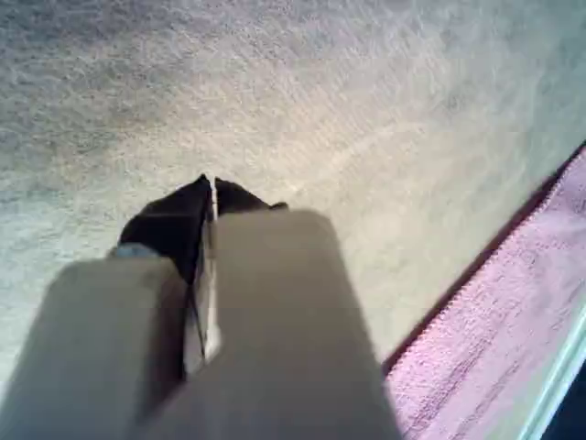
The spot at pixel 252,47 appears at a camera distance of 91 mm.
The spot at pixel 54,141 appears at a camera distance of 77 mm.
The spot at pixel 59,38 appears at a camera distance of 72 mm.
The spot at pixel 68,238 appears at a camera distance of 87 mm.
The spot at pixel 287,23 appears at a camera distance of 94 mm.
The spot at pixel 96,91 appears at a camera distance of 78 mm.
Relative to the camera, the spot at pixel 37,200 sits at a depth of 80 mm.
distance from the spot at pixel 252,47 to the spot at pixel 287,23 is roughly 9 mm
